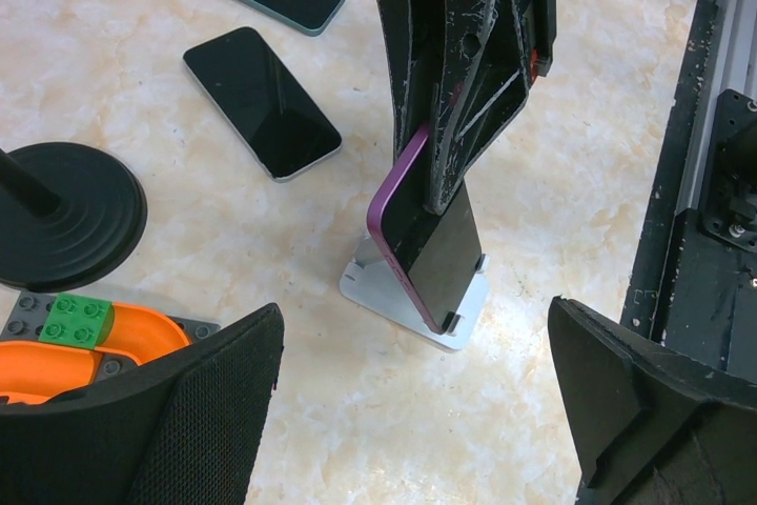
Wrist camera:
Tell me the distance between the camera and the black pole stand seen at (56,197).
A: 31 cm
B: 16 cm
A
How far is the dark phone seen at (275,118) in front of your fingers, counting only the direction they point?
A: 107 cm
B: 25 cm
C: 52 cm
B
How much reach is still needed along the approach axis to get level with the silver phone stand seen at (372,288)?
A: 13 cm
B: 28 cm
A
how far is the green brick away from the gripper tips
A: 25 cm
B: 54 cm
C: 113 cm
A
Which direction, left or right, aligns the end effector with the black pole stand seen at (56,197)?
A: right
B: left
B
